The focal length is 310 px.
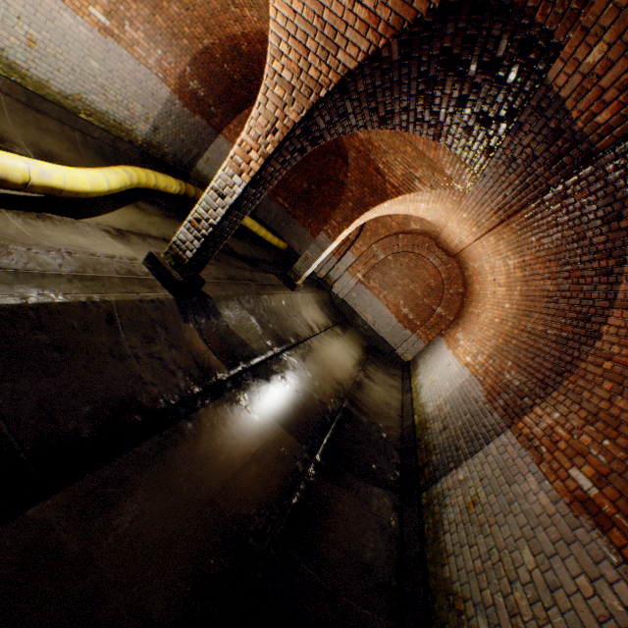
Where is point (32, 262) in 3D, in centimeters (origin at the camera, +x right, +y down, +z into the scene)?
(-270, -49, 301)

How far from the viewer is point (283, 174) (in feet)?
14.2

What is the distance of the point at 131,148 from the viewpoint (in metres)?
7.86

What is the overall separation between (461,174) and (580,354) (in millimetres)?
3644

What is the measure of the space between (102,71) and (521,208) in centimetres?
835

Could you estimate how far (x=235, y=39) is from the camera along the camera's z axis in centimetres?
718

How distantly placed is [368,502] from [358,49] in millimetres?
5296

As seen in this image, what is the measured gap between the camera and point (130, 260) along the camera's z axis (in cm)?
427

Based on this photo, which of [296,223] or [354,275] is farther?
[296,223]

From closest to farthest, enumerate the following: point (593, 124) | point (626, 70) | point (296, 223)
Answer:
point (626, 70), point (593, 124), point (296, 223)

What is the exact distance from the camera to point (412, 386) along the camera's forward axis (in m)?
9.66

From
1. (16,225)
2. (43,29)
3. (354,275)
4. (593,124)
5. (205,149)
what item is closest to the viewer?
(593,124)

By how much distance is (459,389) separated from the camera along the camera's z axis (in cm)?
650

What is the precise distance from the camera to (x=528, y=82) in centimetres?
298

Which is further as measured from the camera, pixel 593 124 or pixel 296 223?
pixel 296 223

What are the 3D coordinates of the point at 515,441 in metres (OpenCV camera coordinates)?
(2.45, 1.55, 3.82)

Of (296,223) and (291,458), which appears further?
(296,223)

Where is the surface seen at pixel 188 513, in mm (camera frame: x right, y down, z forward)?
(-1104, 1762, 2771)

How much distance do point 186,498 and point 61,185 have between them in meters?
4.30

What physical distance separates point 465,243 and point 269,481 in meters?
8.08

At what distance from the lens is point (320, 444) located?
4910 millimetres

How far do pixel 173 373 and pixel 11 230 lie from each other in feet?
7.93

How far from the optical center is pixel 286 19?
3.33 meters
